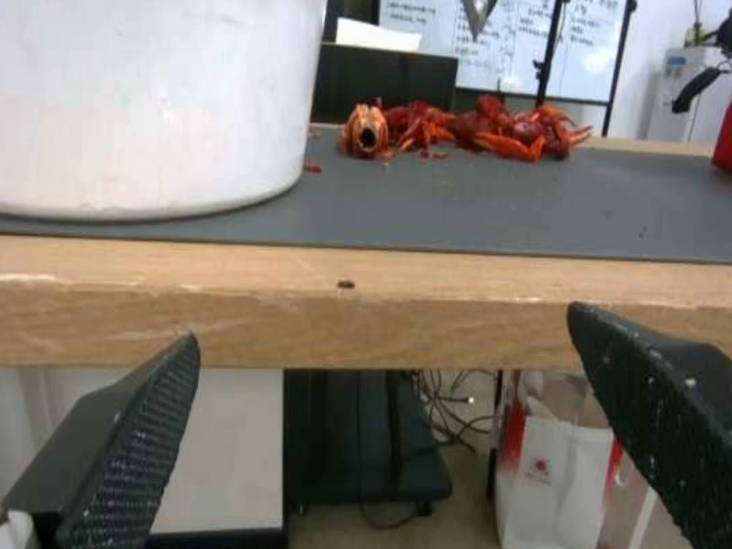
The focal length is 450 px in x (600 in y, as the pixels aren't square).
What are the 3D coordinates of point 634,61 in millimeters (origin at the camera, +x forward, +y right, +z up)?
(2783, 1626, 969)

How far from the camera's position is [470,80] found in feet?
8.077

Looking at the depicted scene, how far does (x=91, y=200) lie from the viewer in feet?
0.550

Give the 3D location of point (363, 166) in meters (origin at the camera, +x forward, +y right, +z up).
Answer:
(0.335, -0.002, 0.061)

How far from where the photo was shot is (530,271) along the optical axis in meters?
0.181

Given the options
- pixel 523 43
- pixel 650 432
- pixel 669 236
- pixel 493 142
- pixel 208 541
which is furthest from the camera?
pixel 523 43

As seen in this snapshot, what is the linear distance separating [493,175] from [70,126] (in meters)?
0.286

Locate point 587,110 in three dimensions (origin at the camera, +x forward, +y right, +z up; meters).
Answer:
(2.846, 1.381, 0.766)

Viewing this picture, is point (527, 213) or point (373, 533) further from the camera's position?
point (373, 533)

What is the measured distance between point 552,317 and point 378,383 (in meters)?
0.997

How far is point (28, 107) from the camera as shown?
153mm

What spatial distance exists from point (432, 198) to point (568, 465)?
929 mm

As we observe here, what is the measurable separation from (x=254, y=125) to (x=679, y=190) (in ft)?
1.138

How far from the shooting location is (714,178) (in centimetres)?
44.5

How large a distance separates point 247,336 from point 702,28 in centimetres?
353.9

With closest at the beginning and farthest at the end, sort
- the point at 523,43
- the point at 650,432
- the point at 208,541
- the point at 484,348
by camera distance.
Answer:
the point at 650,432 → the point at 484,348 → the point at 208,541 → the point at 523,43

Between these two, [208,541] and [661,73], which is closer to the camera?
[208,541]

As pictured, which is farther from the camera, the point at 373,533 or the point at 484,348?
the point at 373,533

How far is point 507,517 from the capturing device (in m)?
1.080

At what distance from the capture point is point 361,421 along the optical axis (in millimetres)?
1143

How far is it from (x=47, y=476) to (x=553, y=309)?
0.150 meters

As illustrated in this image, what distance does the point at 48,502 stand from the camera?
6.4cm

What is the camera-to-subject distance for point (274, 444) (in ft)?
3.113
